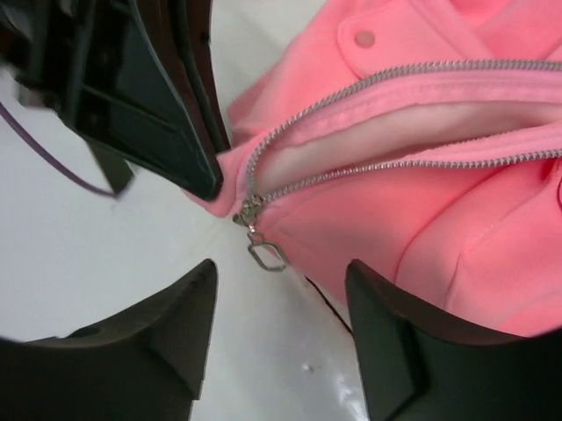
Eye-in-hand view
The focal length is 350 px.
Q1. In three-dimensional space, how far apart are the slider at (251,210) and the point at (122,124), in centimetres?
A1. 7.2 centimetres

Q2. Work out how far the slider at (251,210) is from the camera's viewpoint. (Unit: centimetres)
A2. 16.4 centimetres

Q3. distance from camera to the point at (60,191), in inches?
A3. 17.2 inches

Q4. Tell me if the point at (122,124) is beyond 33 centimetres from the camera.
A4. No

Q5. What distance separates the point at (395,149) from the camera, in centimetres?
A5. 15.4 centimetres

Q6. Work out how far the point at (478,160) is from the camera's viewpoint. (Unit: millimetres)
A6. 147 millimetres

